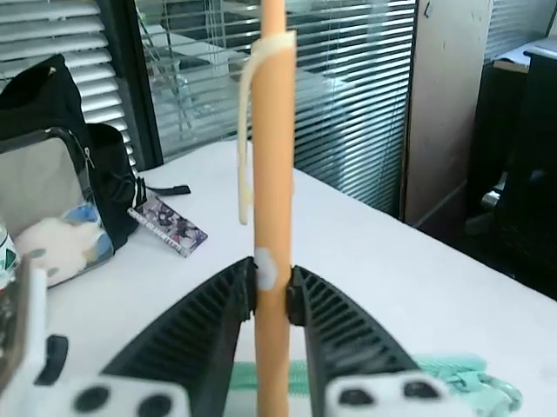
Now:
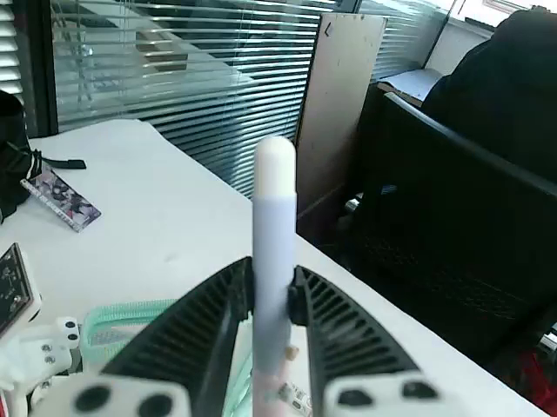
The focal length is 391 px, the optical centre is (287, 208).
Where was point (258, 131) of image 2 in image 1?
[362, 136]
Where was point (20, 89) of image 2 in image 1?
[125, 126]
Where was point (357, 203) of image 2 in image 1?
[497, 196]
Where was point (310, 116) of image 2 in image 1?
[418, 111]
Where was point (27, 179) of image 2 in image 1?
[133, 208]
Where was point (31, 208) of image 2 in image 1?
[141, 237]
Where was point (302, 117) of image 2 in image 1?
[409, 113]
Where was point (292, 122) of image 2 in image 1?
[399, 121]
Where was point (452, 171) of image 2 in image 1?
out of view
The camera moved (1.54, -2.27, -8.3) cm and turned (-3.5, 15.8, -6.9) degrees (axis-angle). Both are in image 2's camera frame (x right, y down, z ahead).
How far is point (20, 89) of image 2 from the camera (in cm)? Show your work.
Same point in image 1: (125, 126)
Lens distortion: small
With the camera's turn undone = (125, 126) rotated by (3.5, -15.8, 6.9) degrees = (-10, 54)
Disparity in y = 54 - 89 = -35 px
Pixels from centre = 54 - 208 = -154 px
Depth = (focal length * move down - pixels from centre * move ahead) / disparity = (391 * (-2.27) - (-154) * (-8.3)) / (-35) = (-887.57 - 1278.2) / (-35) = -2165.77 / (-35) = 61.9 cm
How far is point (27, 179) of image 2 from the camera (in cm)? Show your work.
Same point in image 1: (133, 208)
Lens distortion: small
With the camera's turn undone = (133, 208) rotated by (3.5, -15.8, 6.9) degrees = (-9, 153)
Disparity in x = -9 - 27 = -36 px
Pixels from centre = -9 - 287 = -296 px
Depth = (focal length * move right - pixels from centre * move ahead) / disparity = (391 * 1.54 - (-296) * (-8.3)) / (-36) = (602.14 - 2456.8) / (-36) = -1854.66 / (-36) = 51.5 cm
